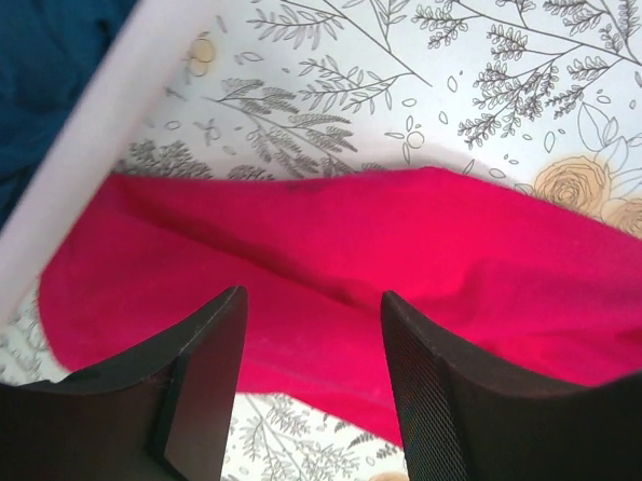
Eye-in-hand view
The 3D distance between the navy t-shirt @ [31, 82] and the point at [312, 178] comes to 5 in.
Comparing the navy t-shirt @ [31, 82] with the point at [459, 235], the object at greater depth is the point at [459, 235].
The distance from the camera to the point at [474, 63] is 8 in.
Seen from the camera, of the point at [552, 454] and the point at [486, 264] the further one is the point at [486, 264].
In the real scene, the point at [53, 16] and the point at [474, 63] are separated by 7 in, point to point.
